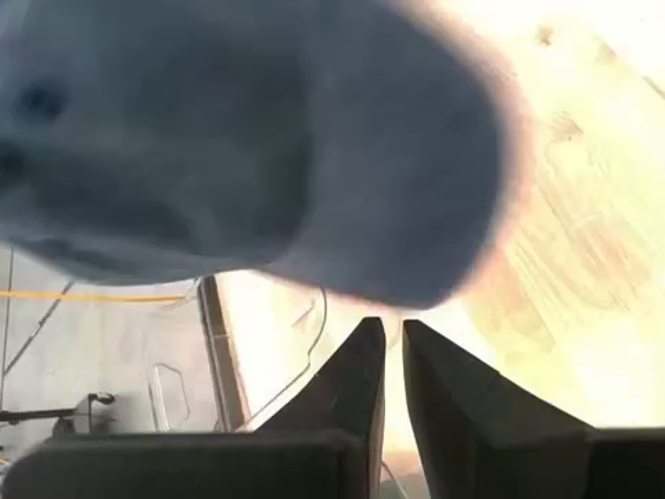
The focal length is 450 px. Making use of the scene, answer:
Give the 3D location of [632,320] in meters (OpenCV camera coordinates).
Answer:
(0.186, 0.044, 0.270)

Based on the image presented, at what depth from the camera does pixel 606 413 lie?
0.271 m

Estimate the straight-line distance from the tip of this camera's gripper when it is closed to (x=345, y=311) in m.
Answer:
0.329

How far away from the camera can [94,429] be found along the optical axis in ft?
8.658

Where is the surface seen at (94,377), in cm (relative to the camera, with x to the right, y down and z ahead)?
(-154.9, 83.7, 293.8)

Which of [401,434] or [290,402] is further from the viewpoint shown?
[401,434]

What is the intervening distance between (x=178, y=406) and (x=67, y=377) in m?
1.573

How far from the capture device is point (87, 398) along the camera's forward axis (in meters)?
2.698

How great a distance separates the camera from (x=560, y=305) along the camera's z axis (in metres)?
0.301

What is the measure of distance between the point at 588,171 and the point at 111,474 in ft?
1.113

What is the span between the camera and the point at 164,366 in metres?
2.369

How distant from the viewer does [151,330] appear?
2.539 metres

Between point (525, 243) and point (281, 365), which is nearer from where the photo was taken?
point (525, 243)

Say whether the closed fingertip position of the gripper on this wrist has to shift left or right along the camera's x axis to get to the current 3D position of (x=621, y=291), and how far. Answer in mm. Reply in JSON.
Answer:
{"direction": "right", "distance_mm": 170}

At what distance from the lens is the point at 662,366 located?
0.255 metres

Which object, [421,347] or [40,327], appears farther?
[40,327]

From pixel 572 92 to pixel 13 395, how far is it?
5014mm

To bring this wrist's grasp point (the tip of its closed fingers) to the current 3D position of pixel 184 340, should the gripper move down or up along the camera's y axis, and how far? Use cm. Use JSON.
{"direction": "down", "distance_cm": 43.9}

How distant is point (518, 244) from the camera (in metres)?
0.329

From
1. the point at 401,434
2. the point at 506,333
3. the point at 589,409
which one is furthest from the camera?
the point at 401,434

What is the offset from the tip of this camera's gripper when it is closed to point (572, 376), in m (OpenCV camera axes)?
(0.145, 0.063, 0.178)

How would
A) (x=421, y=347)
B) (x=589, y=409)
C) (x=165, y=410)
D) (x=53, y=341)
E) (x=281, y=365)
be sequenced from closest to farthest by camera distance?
(x=421, y=347) < (x=589, y=409) < (x=281, y=365) < (x=165, y=410) < (x=53, y=341)

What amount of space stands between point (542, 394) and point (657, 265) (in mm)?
110

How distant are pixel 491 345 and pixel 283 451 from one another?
0.323m

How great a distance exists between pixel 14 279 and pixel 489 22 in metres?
5.381

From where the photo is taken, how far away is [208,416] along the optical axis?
6.611 feet

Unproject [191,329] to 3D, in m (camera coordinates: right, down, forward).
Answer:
(-0.699, 0.397, 2.247)
